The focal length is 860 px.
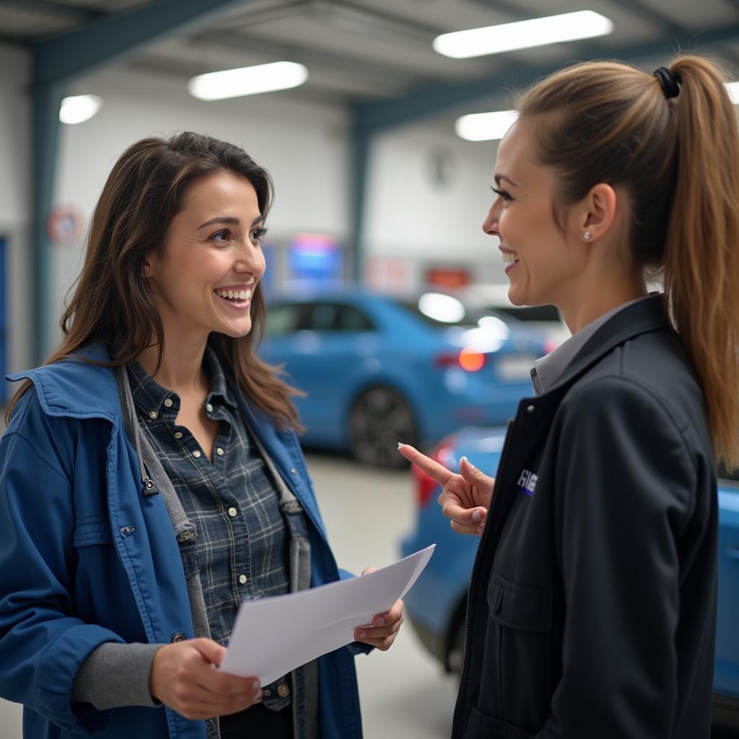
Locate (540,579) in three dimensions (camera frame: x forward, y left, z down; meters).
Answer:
(1.16, -0.23, 0.28)

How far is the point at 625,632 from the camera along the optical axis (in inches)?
41.9

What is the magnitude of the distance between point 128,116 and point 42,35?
167 centimetres

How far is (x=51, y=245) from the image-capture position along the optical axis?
10.7 m

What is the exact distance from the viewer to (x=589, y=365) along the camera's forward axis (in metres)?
1.20

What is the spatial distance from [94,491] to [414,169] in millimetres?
15028

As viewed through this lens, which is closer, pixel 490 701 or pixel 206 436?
pixel 490 701

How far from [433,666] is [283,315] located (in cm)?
505

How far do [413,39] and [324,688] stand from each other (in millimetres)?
10280

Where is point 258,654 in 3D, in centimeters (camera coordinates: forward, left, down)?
(123, 16, 41)

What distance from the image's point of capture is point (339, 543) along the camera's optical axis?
16.8ft

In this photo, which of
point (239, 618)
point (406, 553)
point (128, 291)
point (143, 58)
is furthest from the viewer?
point (143, 58)

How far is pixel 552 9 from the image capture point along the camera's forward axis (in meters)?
9.24

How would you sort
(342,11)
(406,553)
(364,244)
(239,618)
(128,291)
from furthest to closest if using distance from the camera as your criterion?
(364,244) > (342,11) > (406,553) > (128,291) > (239,618)

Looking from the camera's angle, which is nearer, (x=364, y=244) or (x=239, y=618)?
(x=239, y=618)

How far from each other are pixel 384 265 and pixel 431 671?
1222 centimetres

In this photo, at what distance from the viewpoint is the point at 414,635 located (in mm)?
4012

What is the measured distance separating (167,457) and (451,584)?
1645 mm

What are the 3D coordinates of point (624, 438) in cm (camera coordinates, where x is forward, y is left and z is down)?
(108, -32, 9)

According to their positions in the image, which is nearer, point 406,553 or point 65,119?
point 406,553

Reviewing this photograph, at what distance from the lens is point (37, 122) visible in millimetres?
10391

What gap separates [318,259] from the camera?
1448 centimetres

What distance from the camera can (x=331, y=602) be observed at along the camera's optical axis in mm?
1301
